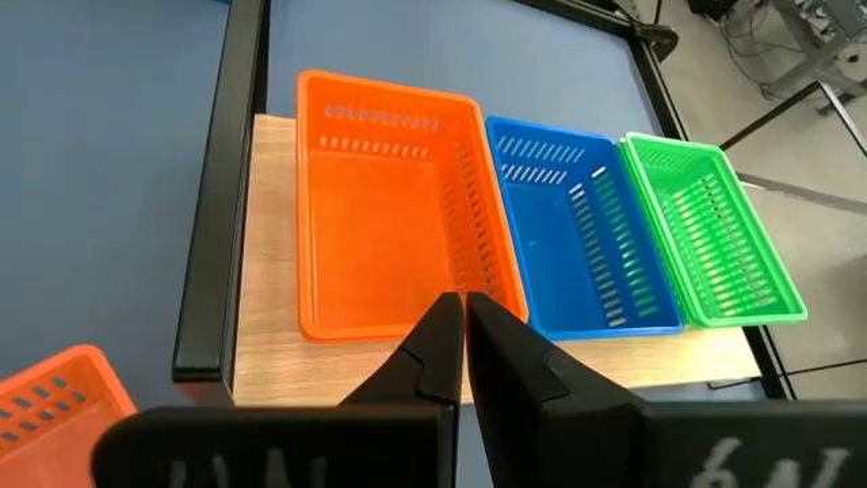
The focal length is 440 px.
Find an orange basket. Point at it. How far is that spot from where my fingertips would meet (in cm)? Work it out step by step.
Where the fingertips would meet: pixel (474, 321), depth: about 10.9 cm
Orange basket: pixel (404, 239), depth: about 29.3 cm
Ahead = object depth - fingertip depth = 29.3 - 10.9 = 18.4 cm
Right of the fingertips: about -2.9 cm
Down from the fingertips: about -2.3 cm
Total distance = sqrt(ahead^2 + right^2 + down^2) = sqrt(18.4^2 + (-2.9)^2 + (-2.3)^2) = 18.8 cm
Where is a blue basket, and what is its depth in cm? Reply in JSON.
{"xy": [600, 296], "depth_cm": 32.7}
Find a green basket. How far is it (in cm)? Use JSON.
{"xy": [736, 290], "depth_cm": 35.1}
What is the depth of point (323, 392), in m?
0.232
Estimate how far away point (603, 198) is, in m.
0.335
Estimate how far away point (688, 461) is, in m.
0.036
